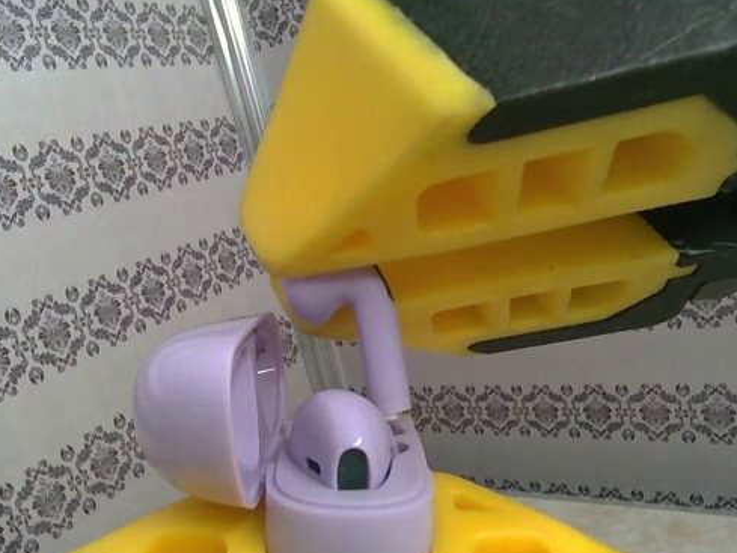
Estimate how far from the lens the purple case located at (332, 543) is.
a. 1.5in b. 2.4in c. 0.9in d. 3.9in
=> b
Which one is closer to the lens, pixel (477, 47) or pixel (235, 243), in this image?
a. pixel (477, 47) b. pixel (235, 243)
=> a
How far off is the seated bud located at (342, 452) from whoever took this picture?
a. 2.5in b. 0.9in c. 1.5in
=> a
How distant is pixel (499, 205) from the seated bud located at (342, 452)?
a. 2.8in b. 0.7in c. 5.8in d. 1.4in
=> d
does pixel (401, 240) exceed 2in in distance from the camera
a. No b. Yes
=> b
